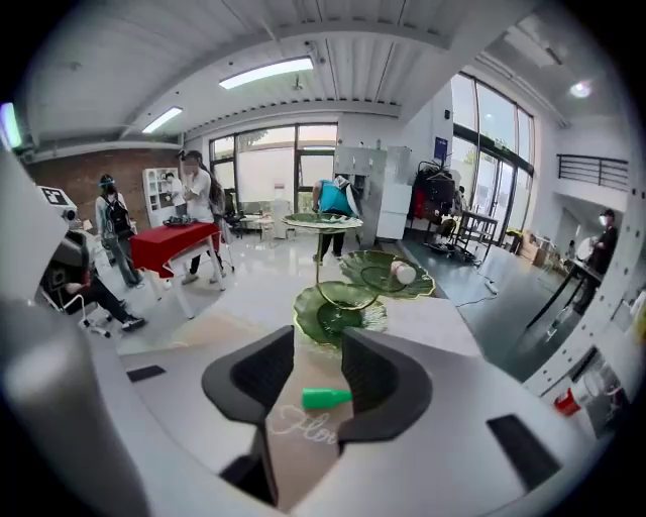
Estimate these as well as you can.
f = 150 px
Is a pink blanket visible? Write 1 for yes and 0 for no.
0

Give a pixel on a green three-tier dish stand, and its distance along the optical axis in meters.
(x=337, y=309), 0.42 metres

